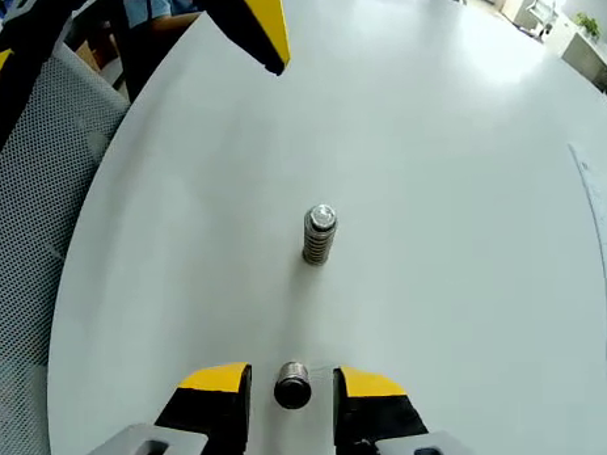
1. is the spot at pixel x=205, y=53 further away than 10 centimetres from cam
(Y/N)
Y.
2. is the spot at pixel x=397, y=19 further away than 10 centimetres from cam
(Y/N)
Y.
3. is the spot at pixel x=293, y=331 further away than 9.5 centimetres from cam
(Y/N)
Y.
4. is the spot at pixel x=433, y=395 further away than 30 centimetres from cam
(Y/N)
N.
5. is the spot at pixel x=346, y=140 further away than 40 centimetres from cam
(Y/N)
N.
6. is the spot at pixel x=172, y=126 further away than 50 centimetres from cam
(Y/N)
N.
